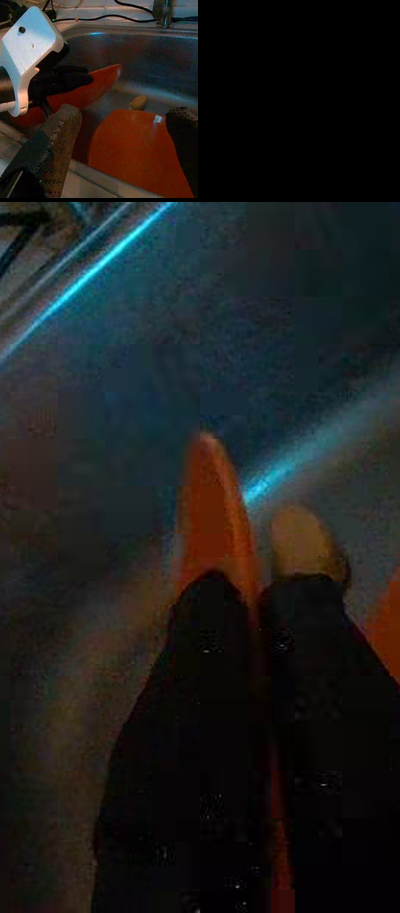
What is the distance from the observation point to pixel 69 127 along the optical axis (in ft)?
0.284

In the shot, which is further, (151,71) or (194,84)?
(151,71)

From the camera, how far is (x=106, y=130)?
32.8cm

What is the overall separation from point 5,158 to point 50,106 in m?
0.065

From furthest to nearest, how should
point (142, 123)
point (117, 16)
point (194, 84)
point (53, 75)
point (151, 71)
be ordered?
point (117, 16), point (151, 71), point (194, 84), point (142, 123), point (53, 75)

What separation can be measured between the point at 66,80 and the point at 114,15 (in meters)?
0.383

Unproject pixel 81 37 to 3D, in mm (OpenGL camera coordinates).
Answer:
(-49, 172, -468)

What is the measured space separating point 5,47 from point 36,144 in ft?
0.376

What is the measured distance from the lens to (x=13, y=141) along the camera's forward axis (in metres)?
0.183

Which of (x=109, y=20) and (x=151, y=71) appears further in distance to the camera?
(x=109, y=20)

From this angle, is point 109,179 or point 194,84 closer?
point 109,179

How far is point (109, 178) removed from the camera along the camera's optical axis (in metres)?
0.137

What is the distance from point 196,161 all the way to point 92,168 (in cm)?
9.6

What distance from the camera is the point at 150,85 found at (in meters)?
0.469

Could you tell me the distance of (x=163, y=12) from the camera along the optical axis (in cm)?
37.6

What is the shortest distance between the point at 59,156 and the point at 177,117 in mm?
63

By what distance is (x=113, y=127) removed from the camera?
1.087 ft

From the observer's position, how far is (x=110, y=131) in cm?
32.6

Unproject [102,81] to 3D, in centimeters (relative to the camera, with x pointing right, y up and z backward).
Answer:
(0.6, 3.2, -30.5)

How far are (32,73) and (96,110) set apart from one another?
0.332 meters

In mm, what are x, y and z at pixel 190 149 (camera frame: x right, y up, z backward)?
(43, -24, -76)

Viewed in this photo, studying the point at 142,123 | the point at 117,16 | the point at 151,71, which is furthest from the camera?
the point at 117,16

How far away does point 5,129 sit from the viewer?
200 mm
